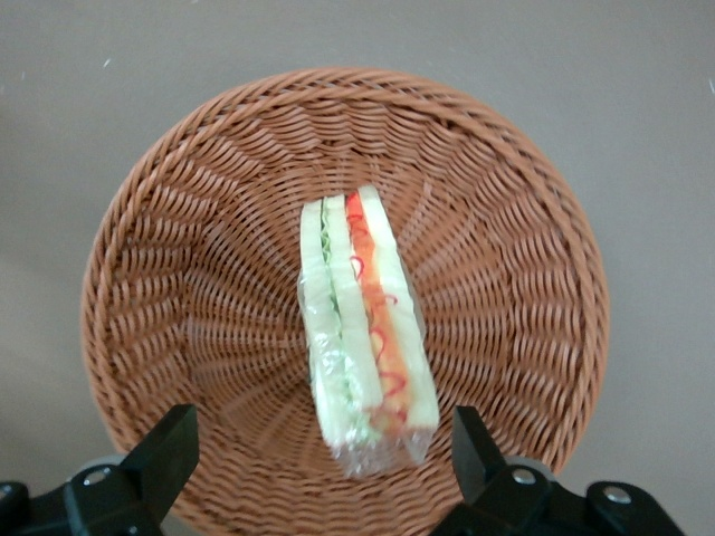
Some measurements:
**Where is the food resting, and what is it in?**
The wrapped sandwich is lying in the woven basket.

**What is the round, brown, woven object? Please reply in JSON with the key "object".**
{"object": "wicker basket"}

**what is distance of the spot at (x=457, y=185) to the camera
Measure in cm. Digits only.**
26.6

**Okay, the sandwich at (x=363, y=335) versus the spot at (x=257, y=226): which one's closer to the camera?**
sandwich at (x=363, y=335)

**How far away from the viewer does the spot at (x=145, y=462) sit, in cm? Digits only.**
11.3

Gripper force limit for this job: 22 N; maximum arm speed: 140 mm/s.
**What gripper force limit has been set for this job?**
The gripper force limit is set to 22 N.

**Is the spot at (x=439, y=101) located more distant from the camera compared to the spot at (x=632, y=475)? Reply YES or NO.**
NO

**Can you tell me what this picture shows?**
A sandwich in clear wrapping lies in a round brown wicker basket on a grey surface, with two black gripper fingers reaching in from the bottom corners.

